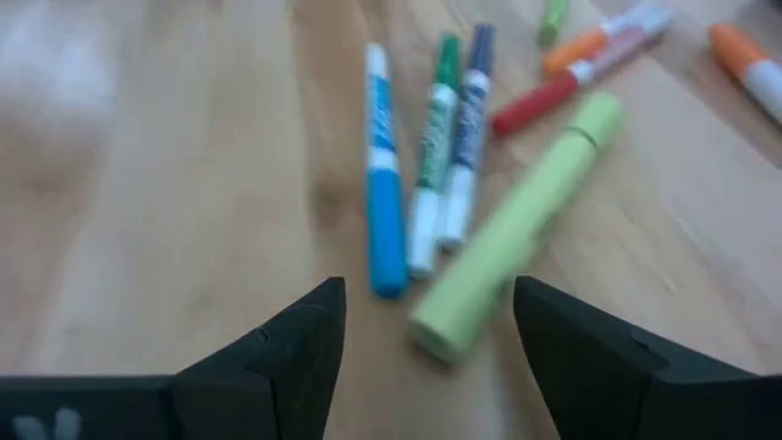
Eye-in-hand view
How would the gripper need to translate, in its own coordinates, for its tips to touch the blue marker at (381, 183)? [millimetres] Roughly is fine.
14mm to the left, then 19mm up, then 40mm forward.
how far is the thick light-green marker at (513, 220) away from the gripper tips
[millimetres] Roughly is fine.
About 35mm.
